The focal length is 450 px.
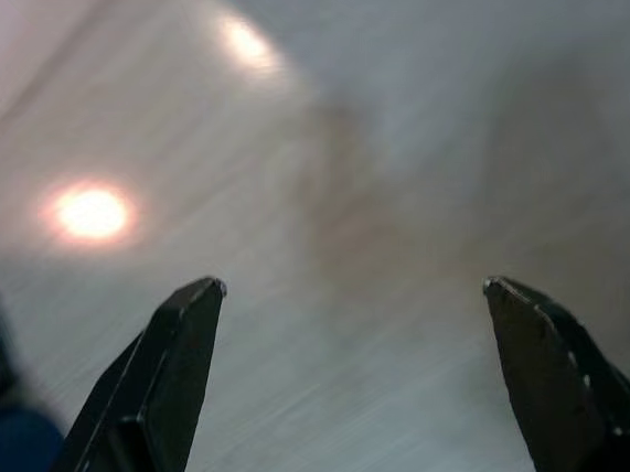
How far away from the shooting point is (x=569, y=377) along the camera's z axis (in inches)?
2.96

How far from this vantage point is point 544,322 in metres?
0.085

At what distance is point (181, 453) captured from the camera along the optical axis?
8.3 centimetres

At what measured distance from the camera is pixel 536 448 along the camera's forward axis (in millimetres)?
83

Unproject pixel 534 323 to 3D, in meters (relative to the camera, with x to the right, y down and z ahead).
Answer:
(0.044, 0.017, 0.089)

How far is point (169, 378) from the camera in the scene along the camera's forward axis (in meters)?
0.077

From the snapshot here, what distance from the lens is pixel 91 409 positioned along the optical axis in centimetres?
6.9

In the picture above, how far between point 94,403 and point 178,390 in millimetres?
15

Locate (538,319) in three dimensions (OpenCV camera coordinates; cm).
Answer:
(4.4, 1.6, 8.7)

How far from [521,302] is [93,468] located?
83mm

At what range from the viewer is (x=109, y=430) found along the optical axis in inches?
2.60

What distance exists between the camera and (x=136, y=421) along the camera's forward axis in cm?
6.7

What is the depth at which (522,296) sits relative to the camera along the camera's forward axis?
95 mm

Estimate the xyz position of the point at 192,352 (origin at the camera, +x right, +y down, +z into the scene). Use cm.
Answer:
(-2.4, 2.3, 9.0)
